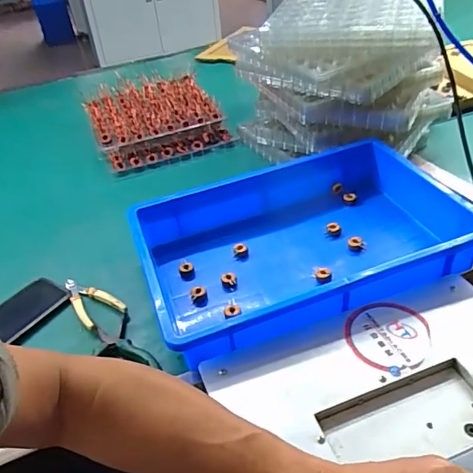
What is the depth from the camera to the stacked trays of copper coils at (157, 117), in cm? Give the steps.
Edges: (94, 135), (217, 103)
Actual size across the view ≈ 29.2 cm
Apparent size = √((217 - 94)² + (135 - 103)²) = 127 px
Focal length ≈ 460 px
Distance from the camera = focal length × actual size / apparent size = 460 × 29.2 / 127 = 105.8 cm
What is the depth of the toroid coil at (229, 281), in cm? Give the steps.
Edges: (229, 272), (229, 291)
Actual size across the view ≈ 2.7 cm
Apparent size = 291 - 272 = 19 px
Distance from the camera = focal length × actual size / apparent size = 460 × 2.7 / 19 = 65.4 cm
